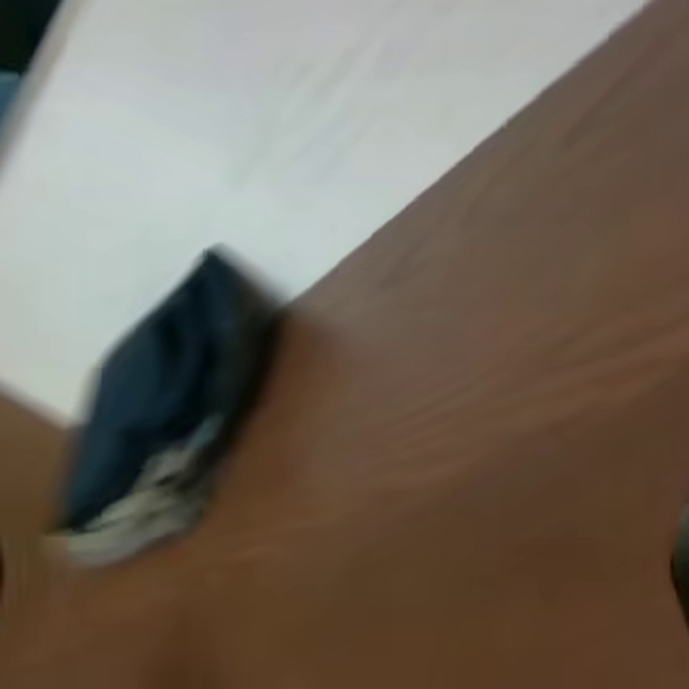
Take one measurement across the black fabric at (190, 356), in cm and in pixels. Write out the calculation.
Real size ≈ 26.9 cm
Edge pixels: (120, 498), (234, 269)
Apparent size = √((234 − 120)² + (498 − 269)²) = 256 px
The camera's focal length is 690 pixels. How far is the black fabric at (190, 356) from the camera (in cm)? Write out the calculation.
Depth = focal length × real size / apparent size = 690 × 26.9 / 256 = 72.5 cm
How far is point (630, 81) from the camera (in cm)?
45.5
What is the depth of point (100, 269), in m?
0.832
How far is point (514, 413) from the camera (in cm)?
36.1
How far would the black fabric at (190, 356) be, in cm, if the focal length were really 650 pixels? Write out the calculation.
Depth = focal length × real size / apparent size = 650 × 26.9 / 256 = 68.3 cm
